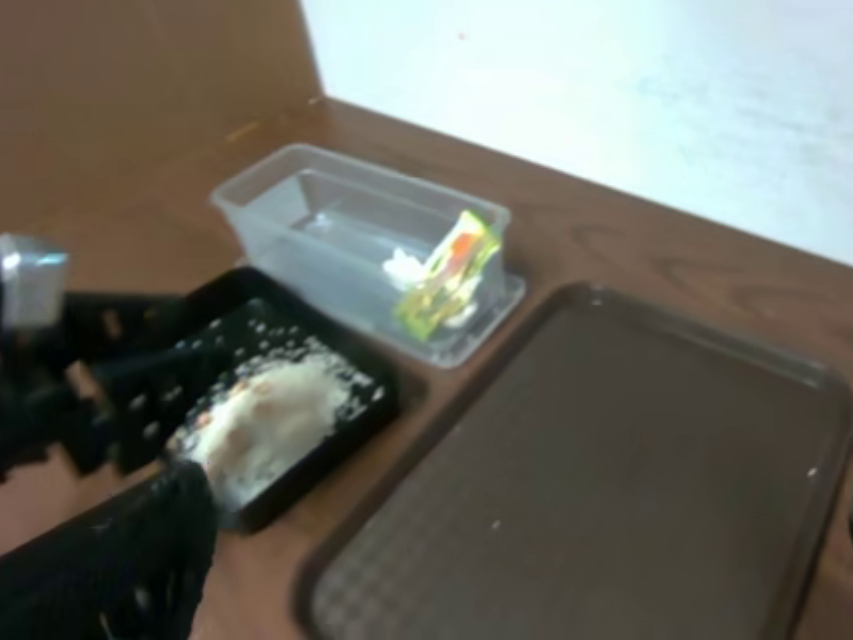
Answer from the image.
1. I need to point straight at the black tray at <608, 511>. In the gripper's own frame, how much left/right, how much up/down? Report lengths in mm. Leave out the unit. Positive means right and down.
(64, 288)
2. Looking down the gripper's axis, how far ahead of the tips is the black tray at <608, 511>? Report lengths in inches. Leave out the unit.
11.6
